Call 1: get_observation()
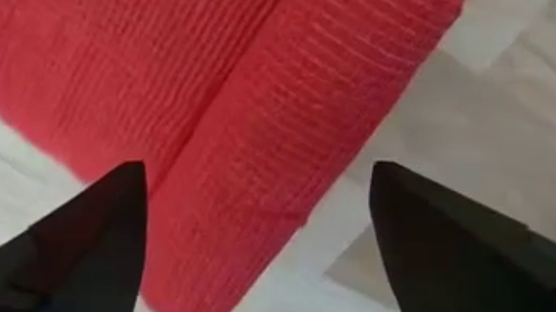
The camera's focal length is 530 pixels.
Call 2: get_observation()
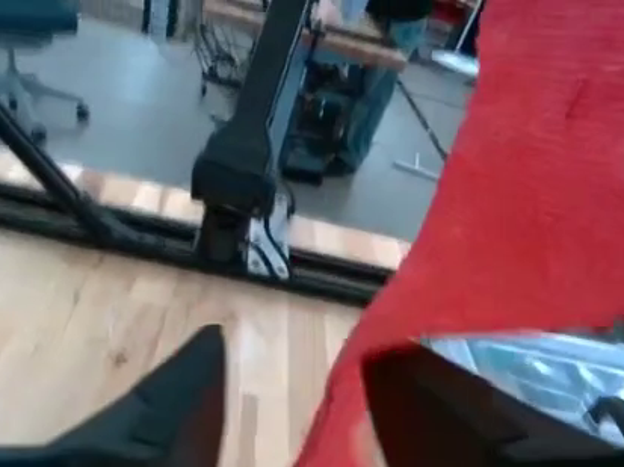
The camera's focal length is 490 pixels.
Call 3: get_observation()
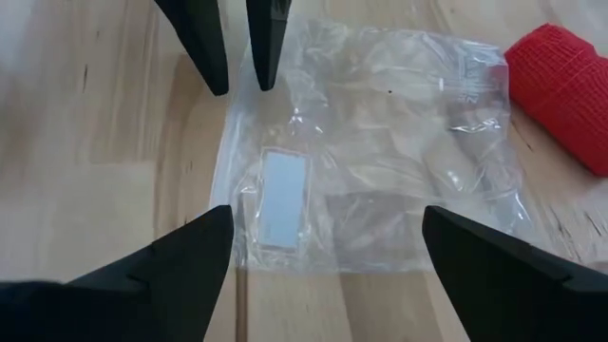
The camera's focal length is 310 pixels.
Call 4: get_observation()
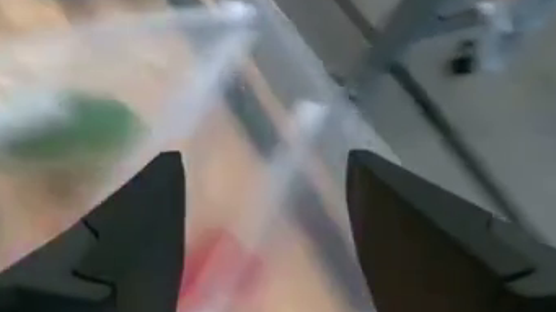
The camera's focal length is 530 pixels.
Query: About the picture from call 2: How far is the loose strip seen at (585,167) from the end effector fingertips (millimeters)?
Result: 65 millimeters
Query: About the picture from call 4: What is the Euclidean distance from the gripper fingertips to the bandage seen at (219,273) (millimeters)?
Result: 250 millimeters
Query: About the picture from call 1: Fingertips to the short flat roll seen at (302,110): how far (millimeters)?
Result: 17 millimeters
